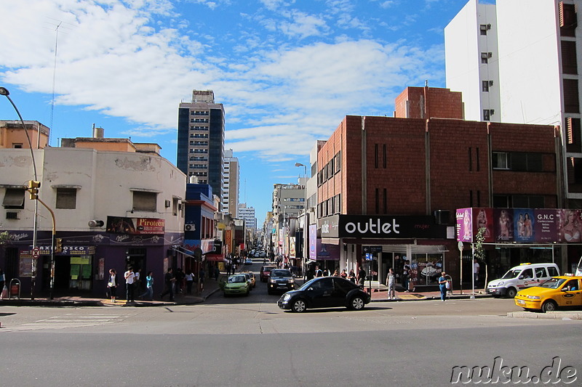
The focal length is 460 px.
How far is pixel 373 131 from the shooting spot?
104 feet

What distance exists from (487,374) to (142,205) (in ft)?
75.6

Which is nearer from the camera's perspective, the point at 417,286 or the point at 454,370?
the point at 454,370

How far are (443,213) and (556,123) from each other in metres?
11.8

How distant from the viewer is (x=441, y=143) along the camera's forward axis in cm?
3162

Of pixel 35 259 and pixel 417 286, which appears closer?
pixel 35 259

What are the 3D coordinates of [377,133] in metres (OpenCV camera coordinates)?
(5.99, -4.19, 31.66)

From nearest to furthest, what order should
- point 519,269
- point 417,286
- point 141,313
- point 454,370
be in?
point 454,370, point 141,313, point 519,269, point 417,286

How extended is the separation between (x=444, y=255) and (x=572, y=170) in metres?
12.0

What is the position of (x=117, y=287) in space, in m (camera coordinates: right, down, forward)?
(-9.86, 5.37, 25.89)

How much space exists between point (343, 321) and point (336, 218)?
14.4 meters

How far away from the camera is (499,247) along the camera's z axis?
102ft

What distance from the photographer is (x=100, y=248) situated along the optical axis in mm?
25797

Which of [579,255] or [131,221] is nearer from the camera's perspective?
[131,221]

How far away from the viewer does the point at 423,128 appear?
104ft

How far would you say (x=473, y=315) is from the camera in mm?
17828

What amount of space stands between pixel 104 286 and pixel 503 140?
2796 cm

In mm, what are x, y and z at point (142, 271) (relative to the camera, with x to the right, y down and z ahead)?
(-8825, 4640, 27172)

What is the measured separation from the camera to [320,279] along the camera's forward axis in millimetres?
19922

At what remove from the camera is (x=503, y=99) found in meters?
41.2

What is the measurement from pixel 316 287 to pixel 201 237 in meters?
22.0

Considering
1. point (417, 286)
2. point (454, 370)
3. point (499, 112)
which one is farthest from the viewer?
point (499, 112)

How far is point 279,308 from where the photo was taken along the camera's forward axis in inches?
837
